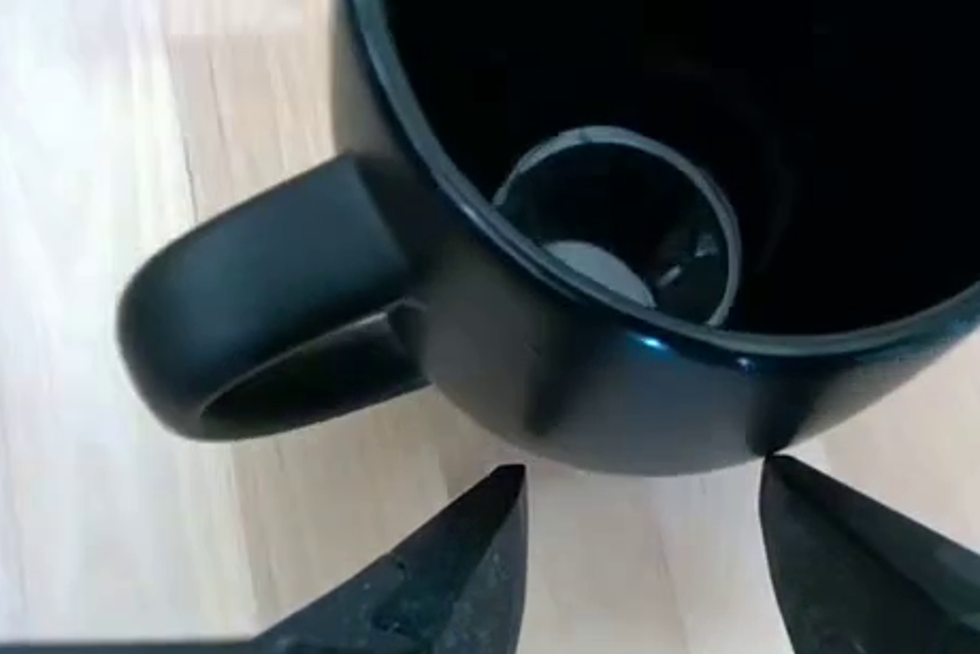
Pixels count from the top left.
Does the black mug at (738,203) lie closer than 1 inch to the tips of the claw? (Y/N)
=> N
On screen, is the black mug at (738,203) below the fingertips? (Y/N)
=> N
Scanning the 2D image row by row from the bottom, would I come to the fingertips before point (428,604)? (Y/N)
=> N
